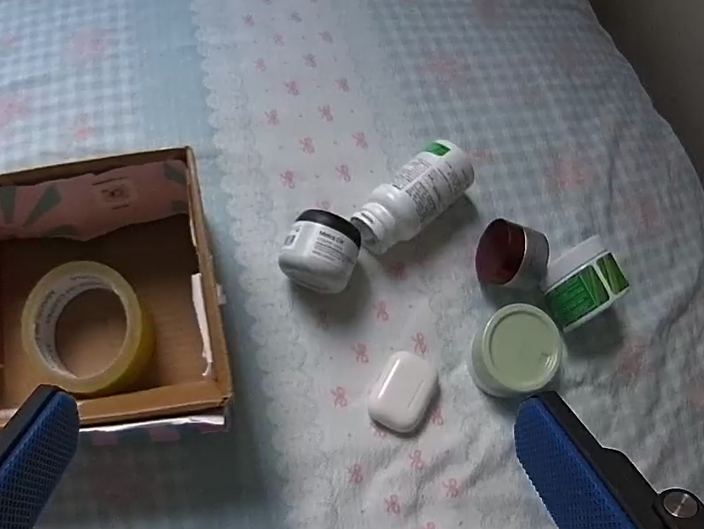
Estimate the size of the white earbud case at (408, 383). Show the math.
Real size ≈ 6.1 cm
Opposite edges: (386, 428), (422, 356)
Size in the image = √((422 - 386)² + (428 - 356)²) = 80 px
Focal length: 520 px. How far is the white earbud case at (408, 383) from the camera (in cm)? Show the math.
Distance from the camera = focal length · real size / size in the image = 520 · 6.1 / 80 = 39.6 cm
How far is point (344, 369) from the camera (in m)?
0.39
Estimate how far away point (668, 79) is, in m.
0.62
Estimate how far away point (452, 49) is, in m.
0.50
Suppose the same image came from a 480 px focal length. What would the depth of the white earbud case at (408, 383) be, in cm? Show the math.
Distance from the camera = focal length · real size / size in the image = 480 · 6.1 / 80 = 36.6 cm
